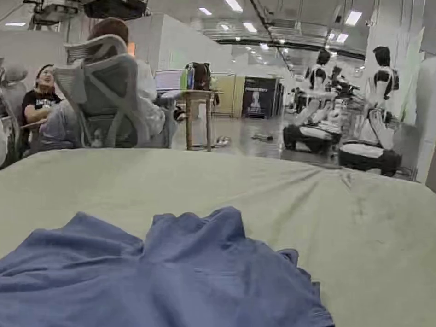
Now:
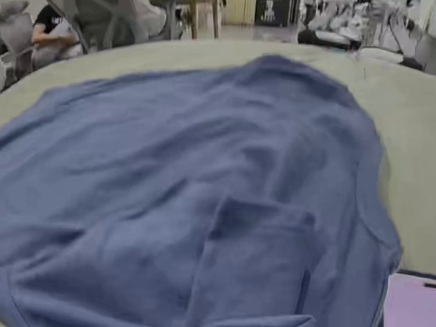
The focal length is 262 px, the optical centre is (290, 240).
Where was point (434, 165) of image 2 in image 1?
out of view
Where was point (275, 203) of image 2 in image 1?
out of view
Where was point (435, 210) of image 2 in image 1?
out of view
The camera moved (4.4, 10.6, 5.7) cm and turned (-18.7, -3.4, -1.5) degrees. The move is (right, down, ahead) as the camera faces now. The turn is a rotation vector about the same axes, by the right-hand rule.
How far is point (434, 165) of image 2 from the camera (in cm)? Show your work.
Same point in image 1: out of view, so can't triangulate
Depth ≈ 26.2 cm
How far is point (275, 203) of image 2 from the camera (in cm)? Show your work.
Same point in image 1: out of view, so can't triangulate
Depth ≈ 16.9 cm
